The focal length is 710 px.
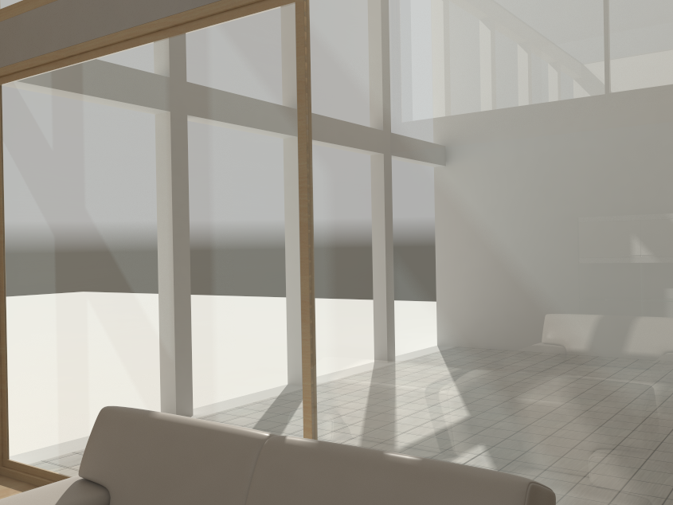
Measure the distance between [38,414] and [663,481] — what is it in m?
3.67

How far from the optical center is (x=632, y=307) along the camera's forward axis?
2.41 meters

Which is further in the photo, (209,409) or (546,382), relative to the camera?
(209,409)

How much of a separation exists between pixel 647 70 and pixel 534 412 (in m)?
1.26

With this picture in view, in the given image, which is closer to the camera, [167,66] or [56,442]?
[167,66]

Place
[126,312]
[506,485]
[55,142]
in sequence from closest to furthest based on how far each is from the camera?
1. [506,485]
2. [126,312]
3. [55,142]

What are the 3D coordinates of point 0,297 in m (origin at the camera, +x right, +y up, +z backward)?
(-2.25, -0.30, -4.71)

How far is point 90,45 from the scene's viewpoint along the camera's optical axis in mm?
4087

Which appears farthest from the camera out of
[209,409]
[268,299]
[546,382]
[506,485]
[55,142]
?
[55,142]

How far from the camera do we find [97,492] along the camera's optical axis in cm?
261

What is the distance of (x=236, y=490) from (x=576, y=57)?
188cm

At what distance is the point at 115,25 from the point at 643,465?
11.2 ft

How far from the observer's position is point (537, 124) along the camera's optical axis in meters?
2.59

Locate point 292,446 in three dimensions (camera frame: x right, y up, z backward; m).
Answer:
(-0.14, -0.62, -2.25)

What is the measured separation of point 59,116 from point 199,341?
1761 mm

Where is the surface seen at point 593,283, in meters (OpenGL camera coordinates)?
(0.90, -0.11, -2.48)

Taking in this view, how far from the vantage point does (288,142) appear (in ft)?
10.8

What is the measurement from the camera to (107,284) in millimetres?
4067

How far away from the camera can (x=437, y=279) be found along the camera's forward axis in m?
2.83

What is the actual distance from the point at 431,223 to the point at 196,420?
1.18 m

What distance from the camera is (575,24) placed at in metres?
2.51

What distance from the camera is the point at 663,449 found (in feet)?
7.73

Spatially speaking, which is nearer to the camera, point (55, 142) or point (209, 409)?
point (209, 409)
